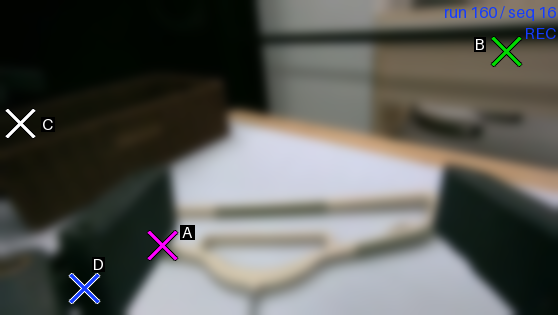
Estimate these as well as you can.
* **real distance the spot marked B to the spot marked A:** 1.452 m
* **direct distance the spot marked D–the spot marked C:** 0.679 m
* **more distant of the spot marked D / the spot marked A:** the spot marked A
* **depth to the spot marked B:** 1.112 m
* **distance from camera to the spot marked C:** 0.551 m
